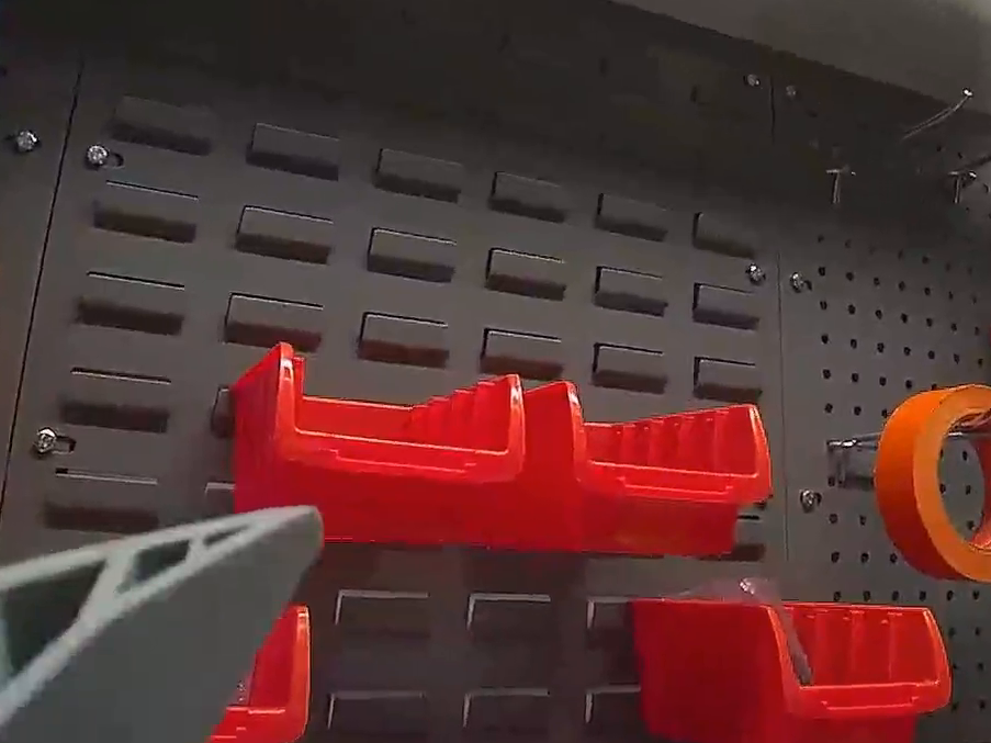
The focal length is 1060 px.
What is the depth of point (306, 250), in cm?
59.3
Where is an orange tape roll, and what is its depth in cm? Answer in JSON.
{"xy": [907, 471], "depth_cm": 62.1}
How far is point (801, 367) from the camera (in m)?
0.741
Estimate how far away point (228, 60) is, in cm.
60.1
